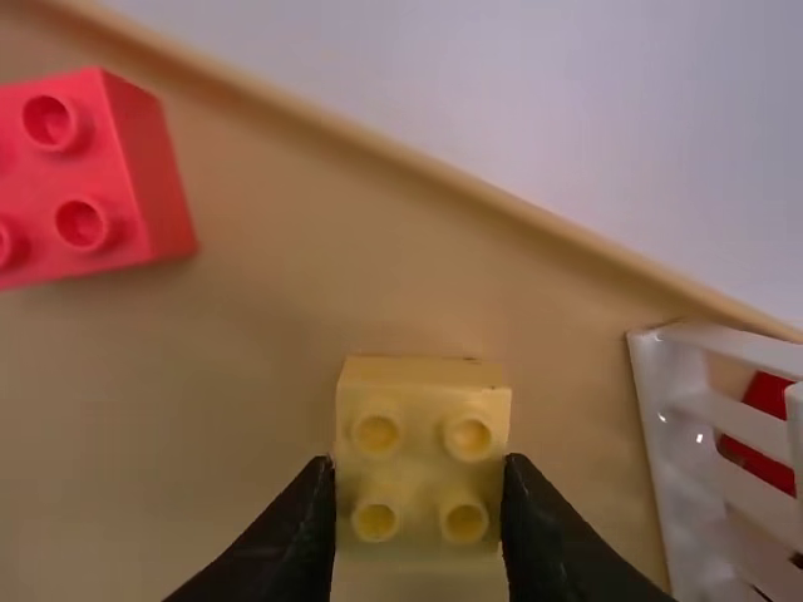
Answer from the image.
| the pale yellow block near (422, 427) est. width | 3.1 centimetres |
| distance from camera to the pale yellow block near (422, 427) | 9.1 centimetres |
